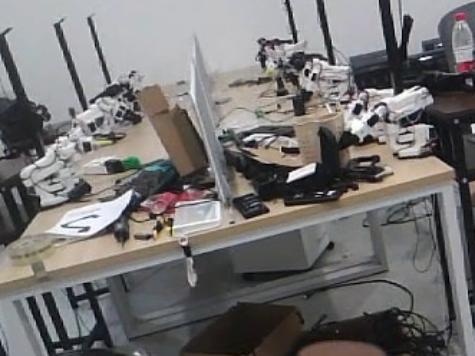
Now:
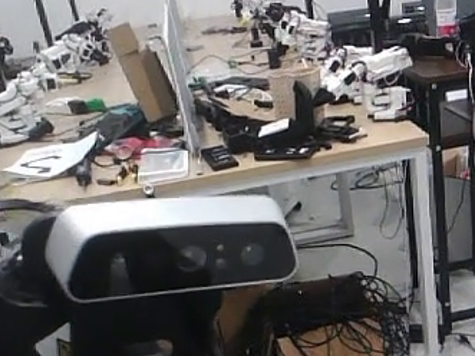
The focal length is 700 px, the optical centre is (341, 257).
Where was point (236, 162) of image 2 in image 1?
[266, 209]
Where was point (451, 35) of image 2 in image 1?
[470, 70]
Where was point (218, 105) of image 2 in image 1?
[247, 155]
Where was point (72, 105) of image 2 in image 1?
[108, 165]
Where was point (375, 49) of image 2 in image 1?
[396, 90]
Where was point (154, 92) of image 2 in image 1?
[185, 147]
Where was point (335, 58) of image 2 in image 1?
[357, 101]
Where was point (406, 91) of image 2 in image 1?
[429, 127]
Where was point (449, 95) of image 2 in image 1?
[474, 127]
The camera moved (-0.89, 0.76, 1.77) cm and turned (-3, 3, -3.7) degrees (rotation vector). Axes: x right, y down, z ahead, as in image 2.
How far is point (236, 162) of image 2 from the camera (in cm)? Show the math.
Match in image 1: (266, 209)
Lens distortion: small
Corrected for the turn = (266, 209) rotated by (3, -3, 3.7) degrees = (233, 166)
Shift in y = 166 - 162 = 4 px, too small to triangulate
Estimated depth: about 177.0 cm
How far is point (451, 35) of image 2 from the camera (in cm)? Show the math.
Match in image 1: (470, 70)
Lens distortion: small
Corrected for the turn = (470, 70) rotated by (3, -3, 3.7) degrees = (447, 40)
Shift in y = 40 - 35 = 5 px, too small to triangulate
Estimated depth: about 209.6 cm
